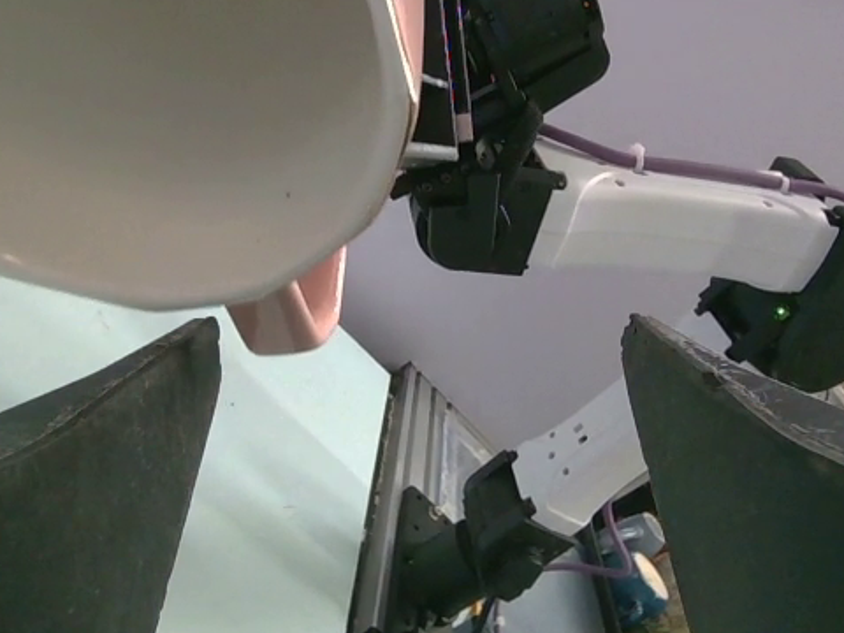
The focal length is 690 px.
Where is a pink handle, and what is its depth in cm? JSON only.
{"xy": [292, 319], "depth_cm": 13.1}
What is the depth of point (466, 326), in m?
0.84
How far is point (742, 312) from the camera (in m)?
0.45
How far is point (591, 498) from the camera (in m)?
0.51
